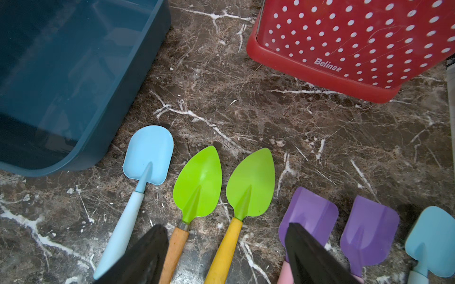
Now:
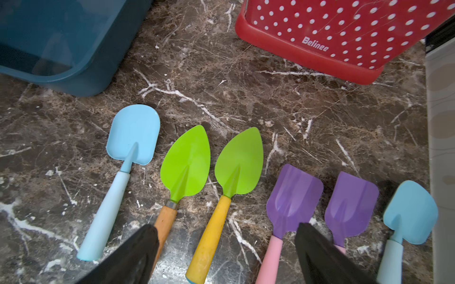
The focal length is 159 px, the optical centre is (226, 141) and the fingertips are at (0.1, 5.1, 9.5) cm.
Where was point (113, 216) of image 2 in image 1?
[128, 236]
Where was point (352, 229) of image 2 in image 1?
[370, 257]
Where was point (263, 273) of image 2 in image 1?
out of view
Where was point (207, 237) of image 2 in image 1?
[219, 261]
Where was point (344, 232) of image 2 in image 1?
[361, 260]
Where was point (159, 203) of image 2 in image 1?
[171, 223]
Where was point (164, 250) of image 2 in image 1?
[176, 272]
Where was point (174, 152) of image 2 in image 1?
[186, 172]
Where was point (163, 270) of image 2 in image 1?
out of view
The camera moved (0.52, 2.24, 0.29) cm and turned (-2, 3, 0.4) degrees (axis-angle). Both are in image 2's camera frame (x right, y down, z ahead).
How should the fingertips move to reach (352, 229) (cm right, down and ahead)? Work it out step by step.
Same point in image 1: (370, 257)
Lens distortion: small
Corrected for the turn = (370, 257) rotated by (2, -3, -0.4) degrees = (353, 243)
Disparity in y = 243 - 229 = 14 px
Pixels from centre = 243 - 141 = 102 px
Depth = (focal length * move down - pixels from centre * move ahead) / disparity = (159 * 2.24 - 102 * 0.29) / 14 = (356.16 - 29.58) / 14 = 326.58 / 14 = 23.3 cm
Right of the camera ≈ 18.4 cm
Down from the camera ≈ 12.1 cm
From the fingertips = (right, down, depth) - fingertips = (18.4, 12.1, 23.3) - (0.1, 5.1, 9.5) = (18.3, 7.0, 13.8) cm
If I closed now, would that point be between the fingertips? no
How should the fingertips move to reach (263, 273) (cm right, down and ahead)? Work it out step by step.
Same point in image 1: out of view, so can't triangulate
Depth by eye ≈ 21.4 cm
Right of the camera ≈ 5.0 cm
Down from the camera ≈ 16.7 cm
From the fingertips = (right, down, depth) - fingertips = (5.0, 16.7, 21.4) - (0.1, 5.1, 9.5) = (4.9, 11.6, 11.9) cm
If I closed now, would that point be between the fingertips? no
